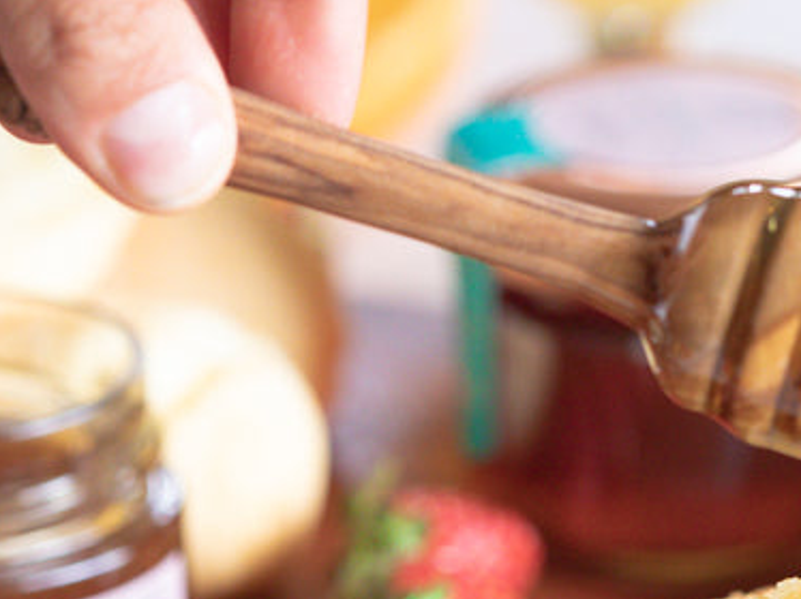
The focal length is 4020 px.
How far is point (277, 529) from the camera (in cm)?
66.9
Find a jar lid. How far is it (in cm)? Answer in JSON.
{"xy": [671, 129], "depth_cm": 66.0}
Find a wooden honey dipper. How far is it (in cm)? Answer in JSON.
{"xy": [684, 279], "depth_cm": 47.6}
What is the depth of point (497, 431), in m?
0.69
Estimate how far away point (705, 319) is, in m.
0.47
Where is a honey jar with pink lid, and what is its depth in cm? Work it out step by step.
Location: (596, 371)
Opposite edges: (641, 580), (654, 54)
Apparent size = sqrt((654 - 641)^2 + (580 - 54)^2) = 526 px
Real size ≈ 8.7 cm
Distance = focal length * real size / apparent size = 4020 * 8.7 / 526 = 66.5 cm
